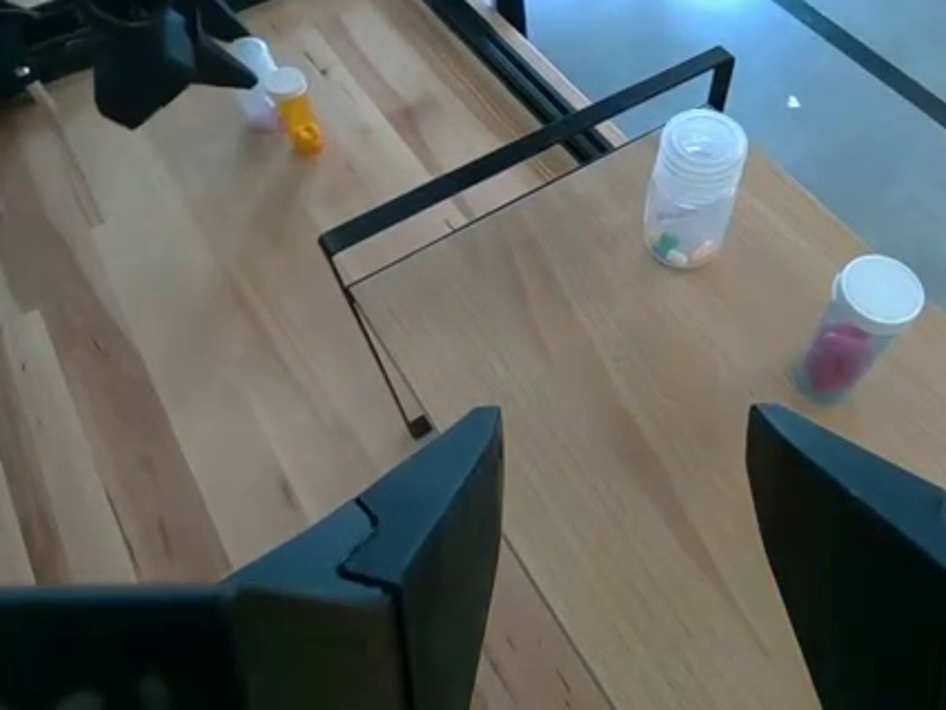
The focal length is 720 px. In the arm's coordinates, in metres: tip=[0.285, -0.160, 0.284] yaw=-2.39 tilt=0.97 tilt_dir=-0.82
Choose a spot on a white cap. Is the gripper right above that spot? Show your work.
White cap: pixel (878, 288)
Going straight down, the gripper lands at: (604, 630)
Offset right in the image ≈ 0.087 m
Offset up in the image ≈ 0.089 m
Image right, in the arm's axes = (cos(yaw), sin(yaw)) = (cos(-2.39), sin(-2.39)) = (-0.731, -0.683)
Image up, in the arm's axes = (-sin(yaw), cos(yaw)) = (0.683, -0.731)
Move = offset right × image right + offset up × image up = 0.087 × (-0.731, -0.683) + 0.089 × (0.683, -0.731) = (-0.003, -0.124) m
Target = tip + move = (0.285, -0.160) + (-0.003, -0.124) = (0.282, -0.284) m
Length of the move = √((-0.003)² + (-0.124)²) = 0.124 m
Lined up (within 0.02 m)? 0.124 ≥ 0.02, so no
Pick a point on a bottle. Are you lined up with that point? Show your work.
Bottle: pixel (700, 163)
Going straight down, the gripper lands at: (604, 630)
Offset right in the image ≈ 0.035 m
Offset up in the image ≈ 0.145 m
Image right, in the arm's axes = (cos(yaw), sin(yaw)) = (cos(-2.39), sin(-2.39)) = (-0.731, -0.683)
Image up, in the arm's axes = (-sin(yaw), cos(yaw)) = (0.683, -0.731)
Move = offset right × image right + offset up × image up = 0.035 × (-0.731, -0.683) + 0.145 × (0.683, -0.731) = (0.073, -0.130) m
Target = tip + move = (0.285, -0.160) + (0.073, -0.130) = (0.358, -0.290) m
Length of the move = √(0.073² + (-0.130)²) = 0.149 m
Lined up (within 0.02 m)? 0.149 ≥ 0.02, so no
